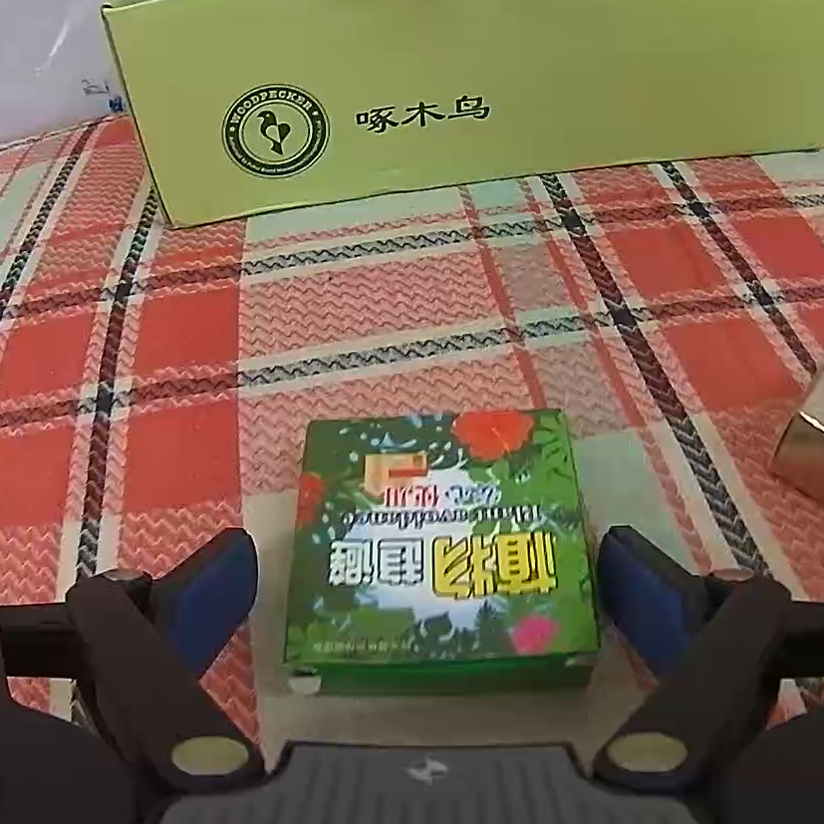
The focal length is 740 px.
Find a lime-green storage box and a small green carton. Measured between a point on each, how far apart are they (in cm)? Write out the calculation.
Lime-green storage box: at (300, 87), depth ≈ 22.8 cm
Small green carton: at (438, 546), depth ≈ 13.9 cm
Difference across the image ≈ 13.2 cm
Depth difference = 22.8 - 13.9 = 8.9 cm
Total distance = √(difference across the image² + depth difference²) = √(13.2² + 8.9²) = 15.9 cm
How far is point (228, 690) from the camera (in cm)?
14.1
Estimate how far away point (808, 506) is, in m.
0.16
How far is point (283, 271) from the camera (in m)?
0.24
